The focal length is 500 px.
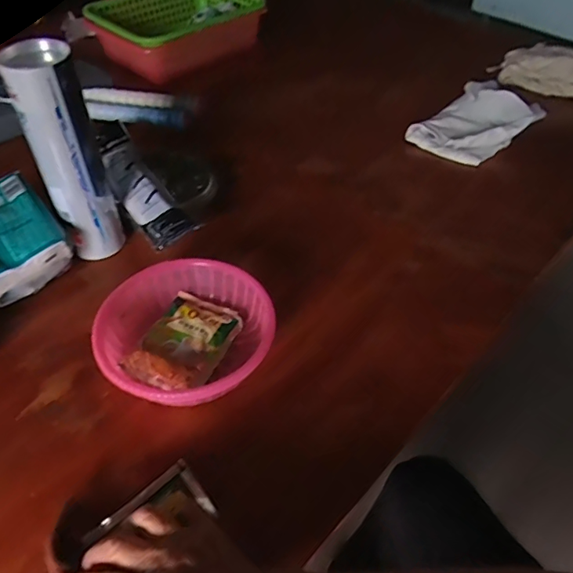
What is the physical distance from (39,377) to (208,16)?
81.0 cm

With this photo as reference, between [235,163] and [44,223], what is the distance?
297 mm

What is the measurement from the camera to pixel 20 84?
465mm

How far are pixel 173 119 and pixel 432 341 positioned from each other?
1.650ft

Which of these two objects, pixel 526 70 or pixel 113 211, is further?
pixel 526 70

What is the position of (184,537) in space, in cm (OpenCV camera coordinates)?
(-7.1, 17.4, 34.3)

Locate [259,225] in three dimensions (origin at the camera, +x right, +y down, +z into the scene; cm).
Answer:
(-3.4, -7.6, 62.8)

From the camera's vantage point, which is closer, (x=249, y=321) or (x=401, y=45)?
(x=249, y=321)

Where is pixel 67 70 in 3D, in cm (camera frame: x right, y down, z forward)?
(-20.5, -20.3, 47.8)

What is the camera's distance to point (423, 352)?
55.6cm

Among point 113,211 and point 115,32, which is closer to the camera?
point 113,211

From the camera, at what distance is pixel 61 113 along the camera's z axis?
1.596ft

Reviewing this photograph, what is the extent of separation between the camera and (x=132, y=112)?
2.530 feet

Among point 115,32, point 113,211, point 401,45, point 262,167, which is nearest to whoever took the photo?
point 113,211

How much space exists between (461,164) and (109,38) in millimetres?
657

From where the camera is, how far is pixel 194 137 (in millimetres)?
768

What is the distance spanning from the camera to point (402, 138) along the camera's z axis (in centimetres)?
81.4

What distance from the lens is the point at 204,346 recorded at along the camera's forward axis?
19.96 inches

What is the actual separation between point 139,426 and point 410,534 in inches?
13.03

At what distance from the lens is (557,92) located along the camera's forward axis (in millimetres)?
917

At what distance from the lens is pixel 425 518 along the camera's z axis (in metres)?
0.552

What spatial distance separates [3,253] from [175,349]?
0.213 m

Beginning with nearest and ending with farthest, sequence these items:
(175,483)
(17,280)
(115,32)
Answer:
(175,483) → (17,280) → (115,32)
